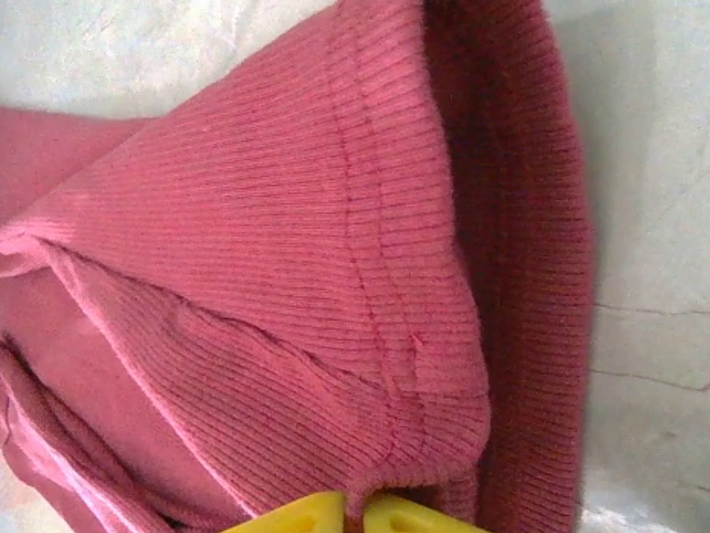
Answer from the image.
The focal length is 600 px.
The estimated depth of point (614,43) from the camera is 3 inches.
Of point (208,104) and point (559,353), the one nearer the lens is point (559,353).
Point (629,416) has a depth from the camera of 4 inches.
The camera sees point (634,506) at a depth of 4 inches.
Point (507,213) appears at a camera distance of 4 inches.
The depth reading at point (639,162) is 3 inches.
